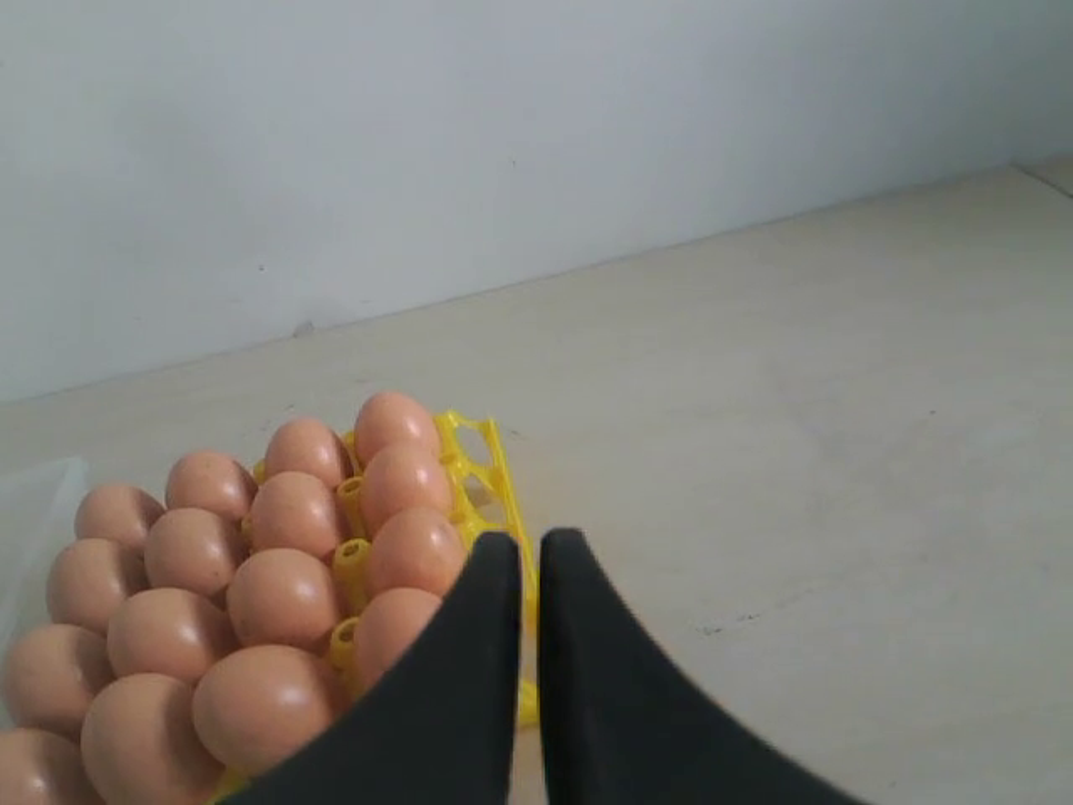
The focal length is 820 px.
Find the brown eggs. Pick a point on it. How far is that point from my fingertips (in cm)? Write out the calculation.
Where the fingertips would meet: at (530, 586), depth ≈ 12.0 cm
Brown eggs: at (287, 594), depth ≈ 33.1 cm
Ahead = object depth - fingertip depth = 33.1 - 12.0 = 21.1 cm
Right of the fingertips ≈ -9.8 cm
Down from the fingertips ≈ 5.9 cm
Straight-line distance = √(ahead² + right² + down²) = √(21.1² + (-9.8)² + 5.9²) = 24.0 cm
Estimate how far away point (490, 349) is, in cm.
60.3
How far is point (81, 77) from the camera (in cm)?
57.9
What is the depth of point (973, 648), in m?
0.308
